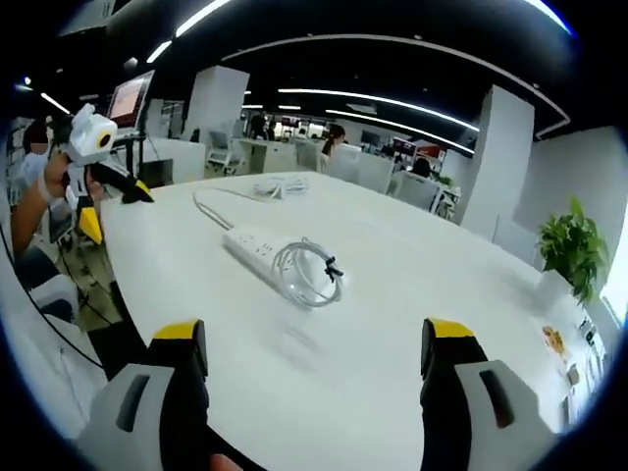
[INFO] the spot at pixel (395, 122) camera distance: 4.30 meters
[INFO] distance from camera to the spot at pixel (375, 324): 0.25 meters
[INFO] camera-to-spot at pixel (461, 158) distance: 3.83 meters
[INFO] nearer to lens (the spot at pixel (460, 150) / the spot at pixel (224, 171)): The spot at pixel (224, 171)
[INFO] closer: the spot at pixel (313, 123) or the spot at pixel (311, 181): The spot at pixel (311, 181)
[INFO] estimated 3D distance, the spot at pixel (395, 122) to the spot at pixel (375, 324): 5.36 meters
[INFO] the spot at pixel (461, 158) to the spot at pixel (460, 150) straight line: 0.20 meters
